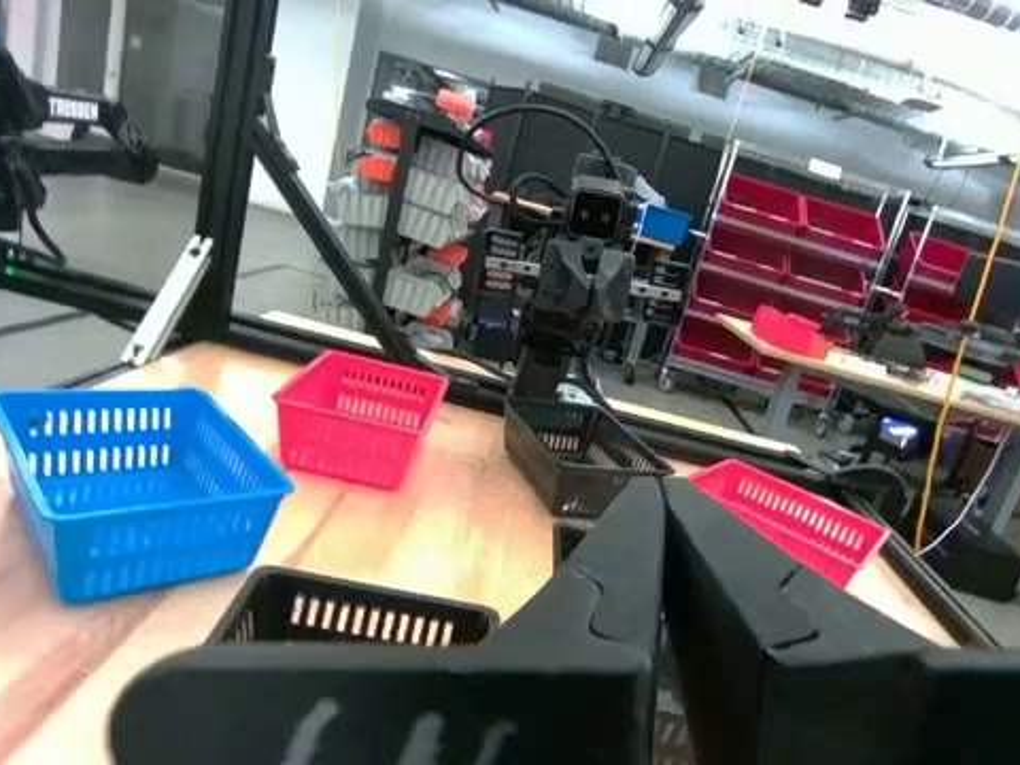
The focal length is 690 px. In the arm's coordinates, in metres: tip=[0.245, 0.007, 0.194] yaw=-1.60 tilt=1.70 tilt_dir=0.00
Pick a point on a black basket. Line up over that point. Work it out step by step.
Black basket: at (296, 606)
Spot straight below the gripper: below the image
Error right in the image ≈ -0.105 m
Error up in the image ≈ 0.175 m
Image right, in the arm's axes = (cos(yaw), sin(yaw)) = (cos(-1.60), sin(-1.60)) = (-0.029, -1.000)
Image up, in the arm's axes = (-sin(yaw), cos(yaw)) = (1.000, -0.029)
Move = error right × image right + error up × image up = -0.105 × (-0.029, -1.000) + 0.175 × (1.000, -0.029) = (0.178, 0.100) m
Goal = tip + move = (0.245, 0.007) + (0.178, 0.100) = (0.423, 0.107) m
Distance to move = √(0.178² + 0.100²) = 0.204 m
Already lined up (within 0.02 m)? 0.204 ≥ 0.02, so no
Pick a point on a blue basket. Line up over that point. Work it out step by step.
Blue basket: at (149, 487)
Spot straight below the gripper: below the image
Error right in the image ≈ -0.247 m
Error up in the image ≈ 0.302 m
Image right, in the arm's axes = (cos(yaw), sin(yaw)) = (cos(-1.60), sin(-1.60)) = (-0.029, -1.000)
Image up, in the arm's axes = (-sin(yaw), cos(yaw)) = (1.000, -0.029)
Move = error right × image right + error up × image up = -0.247 × (-0.029, -1.000) + 0.302 × (1.000, -0.029) = (0.309, 0.238) m
Goal = tip + move = (0.245, 0.007) + (0.309, 0.238) = (0.554, 0.245) m
Distance to move = √(0.309² + 0.238²) = 0.390 m
Already lined up (within 0.02 m)? 0.390 ≥ 0.02, so no
